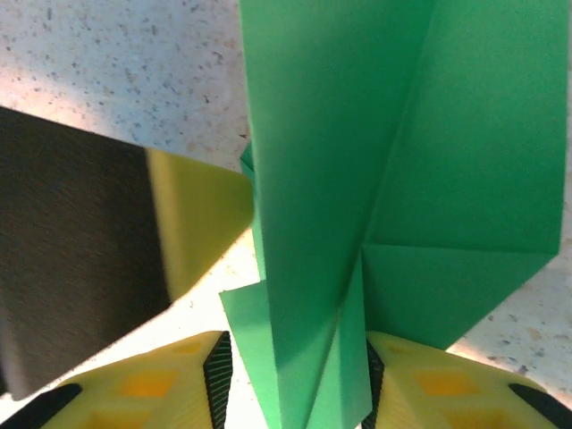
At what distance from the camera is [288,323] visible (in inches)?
3.89

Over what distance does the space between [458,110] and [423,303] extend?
5.4cm

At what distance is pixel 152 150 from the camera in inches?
2.78

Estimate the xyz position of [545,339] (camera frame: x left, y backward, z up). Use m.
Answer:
(-0.069, -0.093, -0.032)

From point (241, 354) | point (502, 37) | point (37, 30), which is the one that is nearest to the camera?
point (502, 37)

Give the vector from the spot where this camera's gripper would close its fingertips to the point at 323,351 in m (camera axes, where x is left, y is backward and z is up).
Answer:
(-0.010, -0.012, -0.006)

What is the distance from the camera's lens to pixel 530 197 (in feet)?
0.291

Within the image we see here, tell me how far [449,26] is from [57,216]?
0.103 m

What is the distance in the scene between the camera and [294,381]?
10.4 centimetres

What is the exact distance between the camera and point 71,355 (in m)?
0.070

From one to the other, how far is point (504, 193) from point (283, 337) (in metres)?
0.071

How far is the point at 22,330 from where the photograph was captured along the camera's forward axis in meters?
0.065

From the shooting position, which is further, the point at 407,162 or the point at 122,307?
the point at 407,162

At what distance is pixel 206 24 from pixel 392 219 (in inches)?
3.85

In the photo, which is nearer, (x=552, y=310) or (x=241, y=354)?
(x=552, y=310)

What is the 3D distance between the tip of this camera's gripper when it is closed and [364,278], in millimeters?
29

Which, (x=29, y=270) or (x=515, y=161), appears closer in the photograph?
(x=29, y=270)

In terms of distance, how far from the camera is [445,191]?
9.7cm

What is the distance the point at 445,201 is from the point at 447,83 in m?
0.032

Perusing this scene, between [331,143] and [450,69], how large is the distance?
3.8 centimetres

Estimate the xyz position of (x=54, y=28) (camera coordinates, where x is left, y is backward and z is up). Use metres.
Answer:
(0.113, -0.168, 0.092)

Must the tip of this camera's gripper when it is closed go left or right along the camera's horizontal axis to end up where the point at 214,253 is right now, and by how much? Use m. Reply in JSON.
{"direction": "left", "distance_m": 0.019}

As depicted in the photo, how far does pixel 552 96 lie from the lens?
8.4 centimetres

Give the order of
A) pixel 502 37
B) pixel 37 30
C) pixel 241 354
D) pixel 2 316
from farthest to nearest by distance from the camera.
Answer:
pixel 37 30 → pixel 241 354 → pixel 502 37 → pixel 2 316

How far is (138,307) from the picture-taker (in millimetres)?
74

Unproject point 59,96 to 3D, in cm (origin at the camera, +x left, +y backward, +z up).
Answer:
(11.4, -17.4, 6.1)

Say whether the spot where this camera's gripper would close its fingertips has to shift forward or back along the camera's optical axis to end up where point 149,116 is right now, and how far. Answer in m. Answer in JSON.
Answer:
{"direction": "forward", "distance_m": 0.054}
